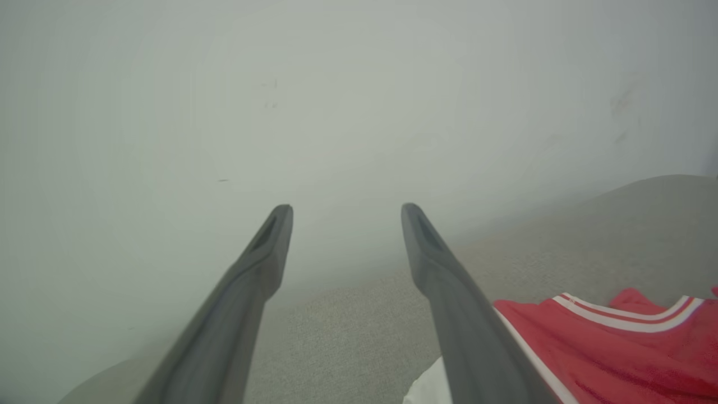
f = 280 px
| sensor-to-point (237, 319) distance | 2.6 in |
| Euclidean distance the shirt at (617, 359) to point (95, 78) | 25.4 in |
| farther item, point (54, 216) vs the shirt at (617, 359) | Point (54, 216) |
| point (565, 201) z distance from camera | 24.4 in |
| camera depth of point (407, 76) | 17.4 in |
